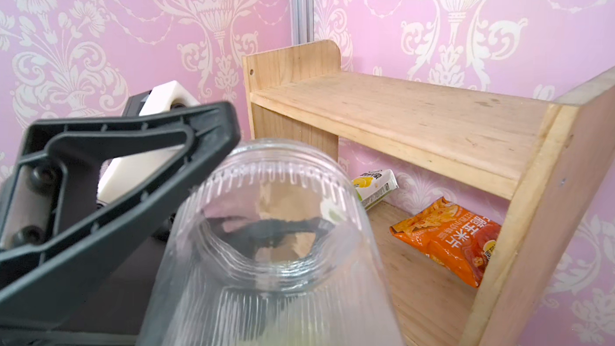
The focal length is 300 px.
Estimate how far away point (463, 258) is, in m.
0.381
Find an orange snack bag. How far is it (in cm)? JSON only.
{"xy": [455, 236], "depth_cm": 40.4}
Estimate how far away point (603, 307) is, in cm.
41.0
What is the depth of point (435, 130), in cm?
27.9
